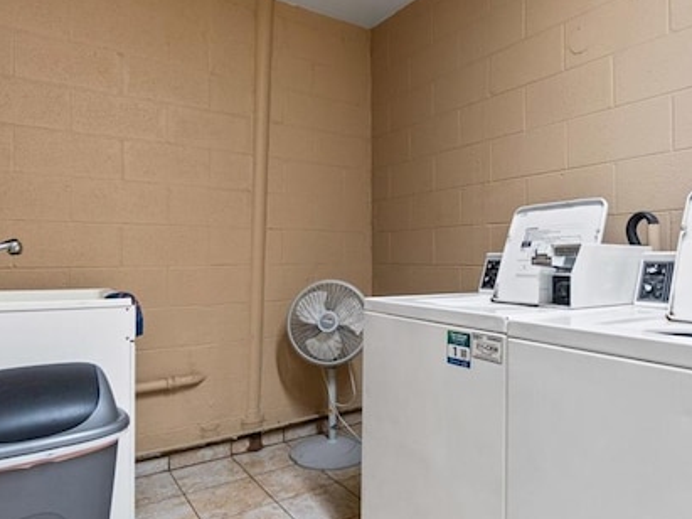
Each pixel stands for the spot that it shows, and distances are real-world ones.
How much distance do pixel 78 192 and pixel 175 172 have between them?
1.46 ft

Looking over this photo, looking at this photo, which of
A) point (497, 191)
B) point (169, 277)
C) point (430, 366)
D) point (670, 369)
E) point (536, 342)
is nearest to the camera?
point (670, 369)

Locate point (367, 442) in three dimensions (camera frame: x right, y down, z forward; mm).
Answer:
(82, 629, 1693)

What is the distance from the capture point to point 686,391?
815 millimetres

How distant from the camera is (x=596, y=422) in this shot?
96 cm

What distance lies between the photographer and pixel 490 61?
7.52ft

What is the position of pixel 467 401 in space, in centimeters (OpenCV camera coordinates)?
(33, 38, 129)

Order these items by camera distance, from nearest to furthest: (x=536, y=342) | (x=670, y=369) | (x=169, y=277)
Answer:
(x=670, y=369), (x=536, y=342), (x=169, y=277)

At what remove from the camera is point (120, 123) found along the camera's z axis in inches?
100

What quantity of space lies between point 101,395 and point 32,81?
1.67 metres

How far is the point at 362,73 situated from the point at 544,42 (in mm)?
1398

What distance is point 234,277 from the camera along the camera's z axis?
2823 mm

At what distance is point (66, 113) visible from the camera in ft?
7.99

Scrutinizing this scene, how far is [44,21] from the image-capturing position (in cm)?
240

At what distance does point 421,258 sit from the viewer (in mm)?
2750

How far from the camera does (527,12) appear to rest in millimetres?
2102

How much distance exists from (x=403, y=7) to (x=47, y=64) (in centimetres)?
185

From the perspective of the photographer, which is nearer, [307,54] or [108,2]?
[108,2]

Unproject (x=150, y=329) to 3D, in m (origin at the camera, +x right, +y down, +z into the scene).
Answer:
(-0.96, 0.35, 2.60)

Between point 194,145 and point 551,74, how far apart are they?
180 cm

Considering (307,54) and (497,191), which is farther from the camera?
(307,54)

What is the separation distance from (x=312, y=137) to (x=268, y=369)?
140 cm
